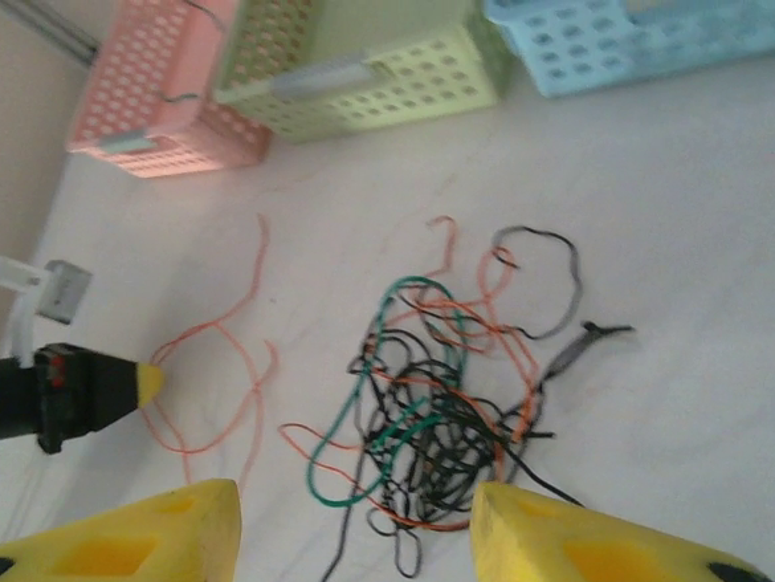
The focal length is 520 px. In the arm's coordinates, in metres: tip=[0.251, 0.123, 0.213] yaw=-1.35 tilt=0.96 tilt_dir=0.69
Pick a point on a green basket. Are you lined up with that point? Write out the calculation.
Green basket: pixel (314, 69)
Where the gripper would land if lowered vertically: (577, 508)
Error right in the picture ≈ -0.107 m
Error up in the picture ≈ 0.263 m
Picture right, in the arm's axes = (cos(yaw), sin(yaw)) = (cos(-1.35), sin(-1.35)) = (0.219, -0.976)
Picture up, in the arm's axes = (-sin(yaw), cos(yaw)) = (0.976, 0.219)
Move = error right · picture right + error up · picture up = -0.107 · (0.219, -0.976) + 0.263 · (0.976, 0.219) = (0.233, 0.162) m
Goal = tip + move = (0.251, 0.123) + (0.233, 0.162) = (0.484, 0.285) m
Length of the move = √(0.233² + 0.162²) = 0.284 m
Lined up (within 0.02 m)? 0.284 ≥ 0.02, so no
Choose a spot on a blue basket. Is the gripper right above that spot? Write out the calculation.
Blue basket: pixel (579, 45)
Where the gripper would land if lowered vertically: (577, 508)
Error right in the picture ≈ 0.041 m
Error up in the picture ≈ 0.232 m
Picture right, in the arm's axes = (cos(yaw), sin(yaw)) = (cos(-1.35), sin(-1.35)) = (0.219, -0.976)
Picture up, in the arm's axes = (-sin(yaw), cos(yaw)) = (0.976, 0.219)
Move = error right · picture right + error up · picture up = 0.041 · (0.219, -0.976) + 0.232 · (0.976, 0.219) = (0.235, 0.011) m
Goal = tip + move = (0.251, 0.123) + (0.235, 0.011) = (0.486, 0.134) m
Length of the move = √(0.235² + 0.011²) = 0.235 m
Lined up (within 0.02 m)? 0.235 ≥ 0.02, so no
